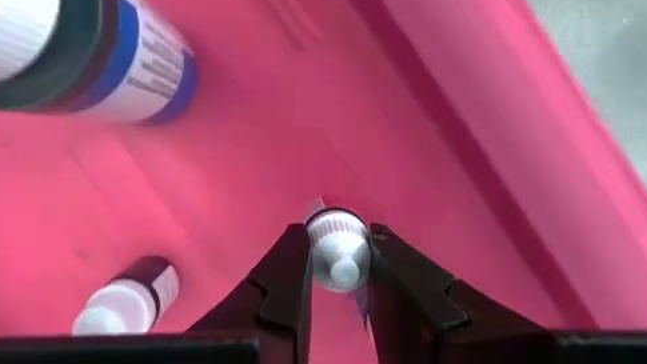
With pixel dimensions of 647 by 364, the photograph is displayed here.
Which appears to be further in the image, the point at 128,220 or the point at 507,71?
the point at 128,220

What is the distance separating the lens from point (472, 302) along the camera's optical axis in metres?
0.068

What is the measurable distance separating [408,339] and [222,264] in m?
0.091

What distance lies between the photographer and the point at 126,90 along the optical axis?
9.0cm

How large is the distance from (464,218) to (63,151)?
0.140 metres

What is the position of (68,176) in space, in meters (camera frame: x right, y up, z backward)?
(-0.087, 0.002, -0.142)

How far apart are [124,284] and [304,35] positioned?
96mm

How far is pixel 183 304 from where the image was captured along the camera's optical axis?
0.150 meters

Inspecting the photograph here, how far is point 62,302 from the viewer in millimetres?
147

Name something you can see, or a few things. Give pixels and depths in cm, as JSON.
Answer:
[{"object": "small white-capped bottle", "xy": [335, 247], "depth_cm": 9.8}, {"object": "big blue bottle", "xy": [24, 19], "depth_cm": 5.6}]

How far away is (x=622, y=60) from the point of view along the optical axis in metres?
0.993

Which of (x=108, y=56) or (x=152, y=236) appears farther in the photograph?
(x=152, y=236)

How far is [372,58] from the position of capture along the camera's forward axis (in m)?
0.145

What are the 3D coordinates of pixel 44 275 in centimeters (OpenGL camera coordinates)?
(-9.7, -3.3, -14.5)

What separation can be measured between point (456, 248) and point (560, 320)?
4.6cm

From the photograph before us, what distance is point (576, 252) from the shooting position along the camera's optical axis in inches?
5.07

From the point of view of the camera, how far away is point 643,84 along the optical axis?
1002mm

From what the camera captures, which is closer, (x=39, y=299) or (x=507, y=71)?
(x=507, y=71)
